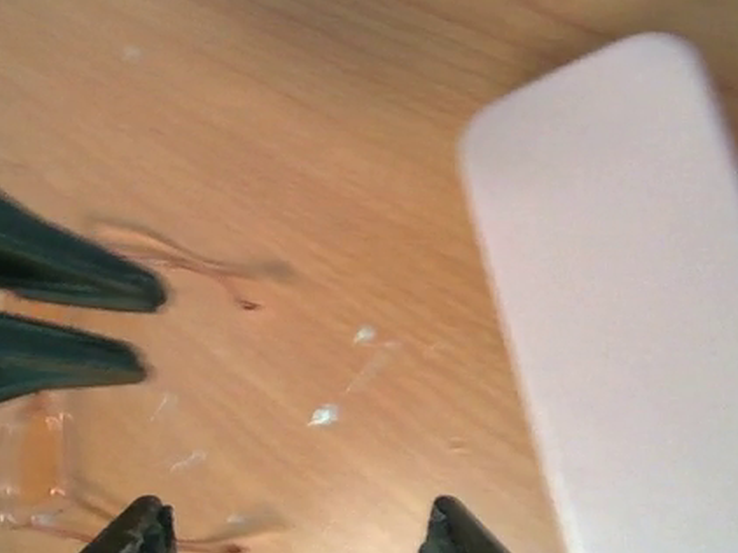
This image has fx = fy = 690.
Q1. Distance from the end of the fingers to the pink case at x=684, y=429, please.
A1. About 12.4 centimetres from the pink case at x=684, y=429.

